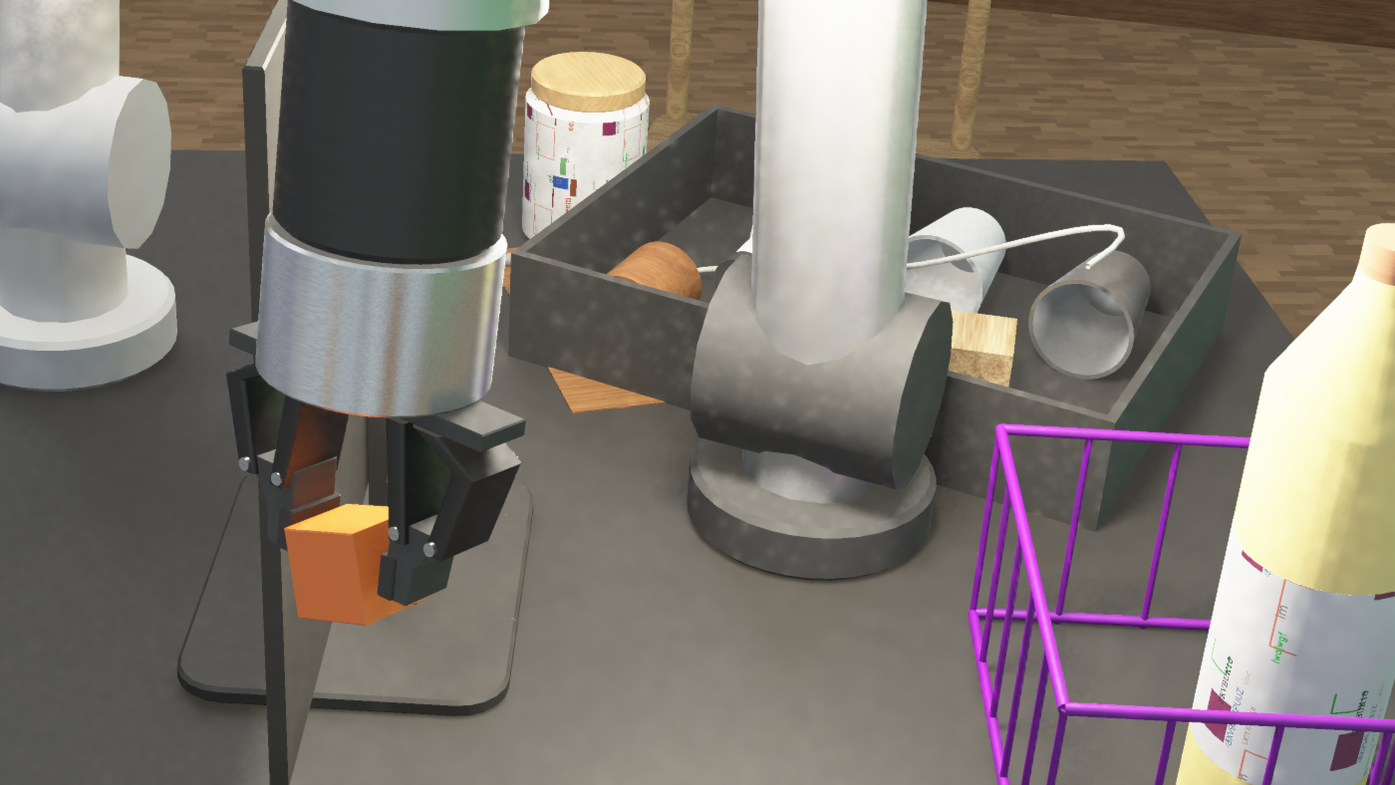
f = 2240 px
The estimated depth of the block near (341,565) from the camera is 0.73 metres.
Seen from the camera, the point at (167,645) lies at a depth of 1.17 metres.
From the viewpoint of this photo, the jar near (579,130) is 1.54 metres away.
The depth of the cup near (1090,317) is 1.53 metres.
The point at (1284,163) appears at a camera distance of 4.16 metres.
In terms of distance to the camera, between the point at (976,648) and the point at (1374,511) the larger belongs to the point at (976,648).
Comparing how far the point at (611,443) and the point at (429,267) are from the camera, the farther is the point at (611,443).
The point at (965,370) appears at a camera distance of 1.40 metres.
